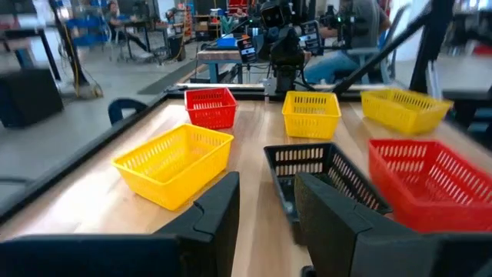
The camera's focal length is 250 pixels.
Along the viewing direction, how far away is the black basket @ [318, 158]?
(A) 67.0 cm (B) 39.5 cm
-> B
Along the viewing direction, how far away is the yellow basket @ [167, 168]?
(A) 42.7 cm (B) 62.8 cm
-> A
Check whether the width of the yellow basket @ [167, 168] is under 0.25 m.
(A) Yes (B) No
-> A
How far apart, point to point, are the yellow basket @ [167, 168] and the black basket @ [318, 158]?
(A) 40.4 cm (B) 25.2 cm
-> B
